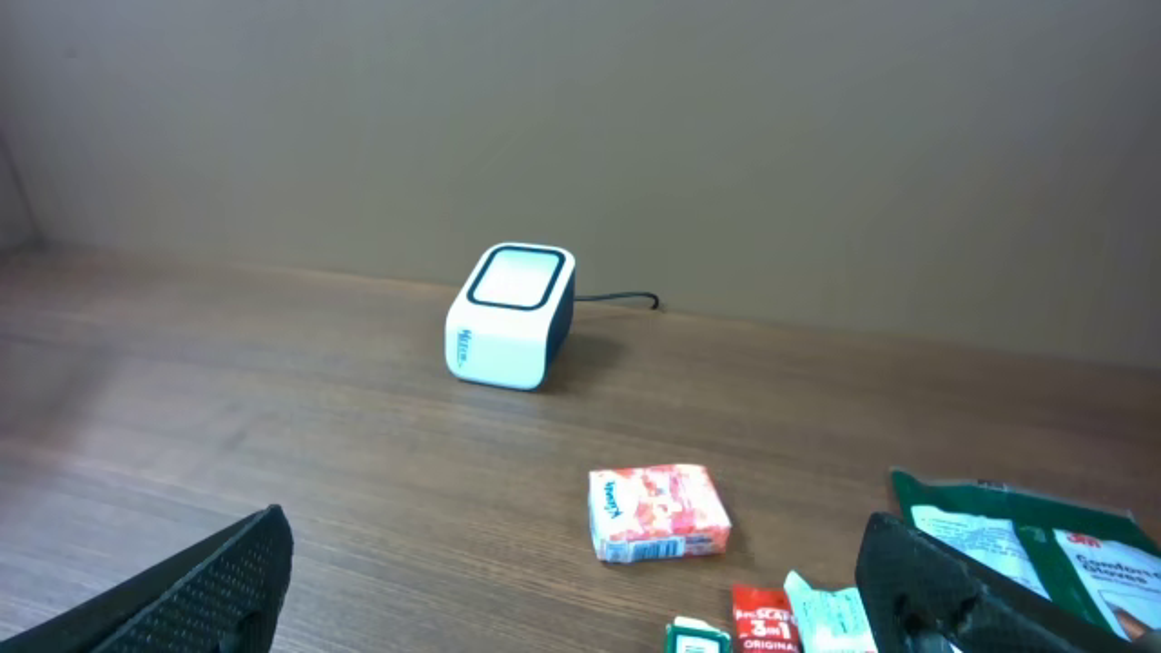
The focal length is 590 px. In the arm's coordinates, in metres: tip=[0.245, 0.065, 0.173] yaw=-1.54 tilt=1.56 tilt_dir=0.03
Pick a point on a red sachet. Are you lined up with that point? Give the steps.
Red sachet: at (766, 615)
Going straight down, the gripper lands: below the picture
Gap right in the picture ≈ 0.097 m
Gap up in the picture ≈ 0.131 m
Picture right, in the arm's axes = (cos(yaw), sin(yaw)) = (cos(-1.54), sin(-1.54)) = (0.031, -1.000)
Picture up, in the arm's axes = (-sin(yaw), cos(yaw)) = (1.000, 0.031)
Move = gap right × picture right + gap up × picture up = 0.097 × (0.031, -1.000) + 0.131 × (1.000, 0.031) = (0.134, -0.093) m
Goal = tip + move = (0.245, 0.065) + (0.134, -0.093) = (0.379, -0.028) m
Length of the move = √(0.134² + (-0.093)²) = 0.163 m
Lined up (within 0.02 m)? 0.163 ≥ 0.02, so no
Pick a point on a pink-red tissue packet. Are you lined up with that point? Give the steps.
Pink-red tissue packet: at (661, 512)
Going straight down, the gripper lands: below the picture
Gap right in the picture ≈ 0.050 m
Gap up in the picture ≈ 0.183 m
Picture right, in the arm's axes = (cos(yaw), sin(yaw)) = (cos(-1.54), sin(-1.54)) = (0.031, -1.000)
Picture up, in the arm's axes = (-sin(yaw), cos(yaw)) = (1.000, 0.031)
Move = gap right × picture right + gap up × picture up = 0.050 × (0.031, -1.000) + 0.183 × (1.000, 0.031) = (0.185, -0.044) m
Goal = tip + move = (0.245, 0.065) + (0.185, -0.044) = (0.430, 0.021) m
Length of the move = √(0.185² + (-0.044)²) = 0.190 m
Lined up (within 0.02 m)? 0.190 ≥ 0.02, so no
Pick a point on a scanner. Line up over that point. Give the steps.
Scanner: at (512, 316)
Going straight down, the gripper lands: below the picture
Gap right in the picture ≈ -0.052 m
Gap up in the picture ≈ 0.368 m
Picture right, in the arm's axes = (cos(yaw), sin(yaw)) = (cos(-1.54), sin(-1.54)) = (0.031, -1.000)
Picture up, in the arm's axes = (-sin(yaw), cos(yaw)) = (1.000, 0.031)
Move = gap right × picture right + gap up × picture up = -0.052 × (0.031, -1.000) + 0.368 × (1.000, 0.031) = (0.366, 0.063) m
Goal = tip + move = (0.245, 0.065) + (0.366, 0.063) = (0.611, 0.128) m
Length of the move = √(0.366² + 0.063²) = 0.371 m
Lined up to begin with (within 0.02 m)? 0.371 ≥ 0.02, so no
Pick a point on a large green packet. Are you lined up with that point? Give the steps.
Large green packet: at (1034, 534)
Going straight down, the gripper lands: below the picture
Gap right in the picture ≈ 0.263 m
Gap up in the picture ≈ 0.180 m
Picture right, in the arm's axes = (cos(yaw), sin(yaw)) = (cos(-1.54), sin(-1.54)) = (0.031, -1.000)
Picture up, in the arm's axes = (-sin(yaw), cos(yaw)) = (1.000, 0.031)
Move = gap right × picture right + gap up × picture up = 0.263 × (0.031, -1.000) + 0.180 × (1.000, 0.031) = (0.188, -0.257) m
Goal = tip + move = (0.245, 0.065) + (0.188, -0.257) = (0.433, -0.192) m
Length of the move = √(0.188² + (-0.257)²) = 0.318 m
Lined up (within 0.02 m)? 0.318 ≥ 0.02, so no
